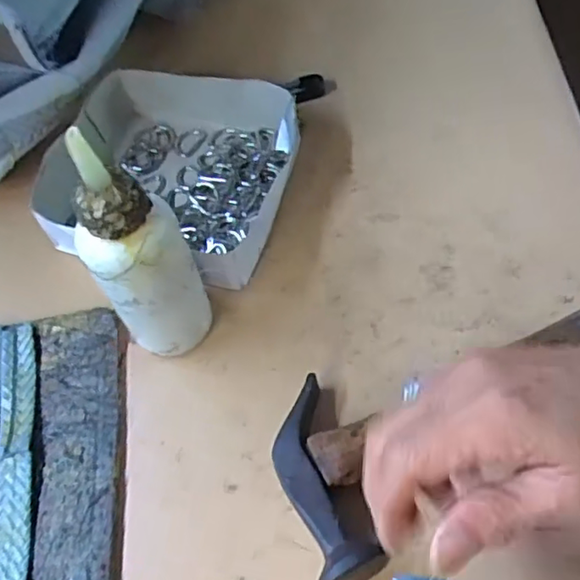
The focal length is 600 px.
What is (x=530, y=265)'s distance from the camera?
0.351m

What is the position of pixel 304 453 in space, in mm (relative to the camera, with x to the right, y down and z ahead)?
(7, 76, 284)

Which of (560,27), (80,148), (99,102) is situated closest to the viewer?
(80,148)

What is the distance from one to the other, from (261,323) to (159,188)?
0.127 meters

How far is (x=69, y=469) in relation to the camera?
1.005ft

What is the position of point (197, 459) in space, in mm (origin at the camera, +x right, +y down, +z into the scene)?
(-47, 86, 308)

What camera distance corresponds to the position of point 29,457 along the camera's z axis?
0.307 metres

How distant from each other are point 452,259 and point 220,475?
18.0 cm

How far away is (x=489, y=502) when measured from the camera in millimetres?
194

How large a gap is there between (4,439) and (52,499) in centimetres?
4.1

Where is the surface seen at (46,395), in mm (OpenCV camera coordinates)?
(-133, 57, 331)

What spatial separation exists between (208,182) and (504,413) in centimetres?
26.0

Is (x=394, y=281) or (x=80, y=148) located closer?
(x=80, y=148)

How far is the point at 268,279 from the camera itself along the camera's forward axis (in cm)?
36.1

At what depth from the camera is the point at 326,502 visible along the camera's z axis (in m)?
0.271

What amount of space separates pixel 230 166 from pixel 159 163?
2.03 inches

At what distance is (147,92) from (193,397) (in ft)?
0.720

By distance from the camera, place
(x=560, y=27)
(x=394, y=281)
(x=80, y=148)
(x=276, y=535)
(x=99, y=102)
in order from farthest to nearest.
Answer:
(x=560, y=27) > (x=99, y=102) > (x=394, y=281) > (x=276, y=535) > (x=80, y=148)

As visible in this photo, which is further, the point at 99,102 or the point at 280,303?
the point at 99,102

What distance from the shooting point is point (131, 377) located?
33.5 centimetres

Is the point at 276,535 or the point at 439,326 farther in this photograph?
the point at 439,326

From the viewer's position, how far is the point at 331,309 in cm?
35.0

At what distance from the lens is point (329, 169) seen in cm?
39.7
